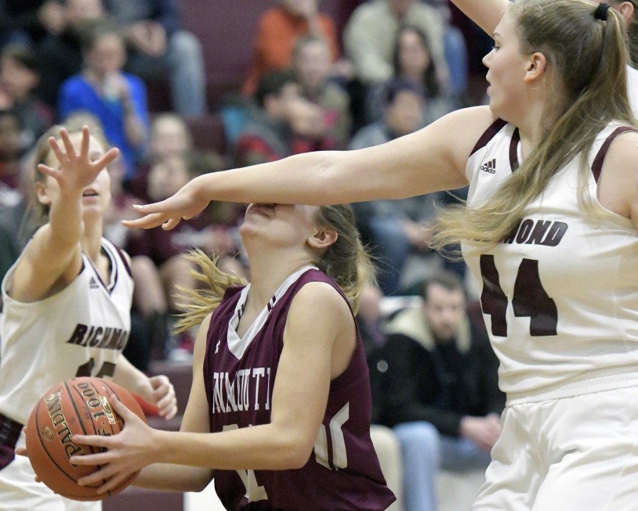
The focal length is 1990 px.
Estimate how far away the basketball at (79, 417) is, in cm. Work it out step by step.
Edges: (107, 380), (54, 492)
True size ≈ 31.2 cm
Apparent size = √((107 - 54)² + (492 - 380)²) = 124 px
Depth = focal length · true size / apparent size = 1990 · 31.2 / 124 = 500.7 cm
